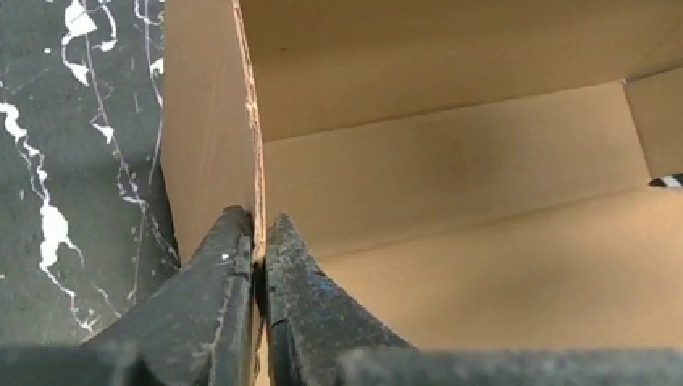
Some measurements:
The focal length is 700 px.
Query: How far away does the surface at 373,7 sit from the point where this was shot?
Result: About 21.6 centimeters
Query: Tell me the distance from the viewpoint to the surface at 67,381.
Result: About 3.3 centimeters
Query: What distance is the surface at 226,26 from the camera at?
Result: About 15.5 centimeters
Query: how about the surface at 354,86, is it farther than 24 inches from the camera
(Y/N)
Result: N
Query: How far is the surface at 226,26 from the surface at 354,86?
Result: About 12.5 centimeters
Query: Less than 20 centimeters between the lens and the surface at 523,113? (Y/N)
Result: N
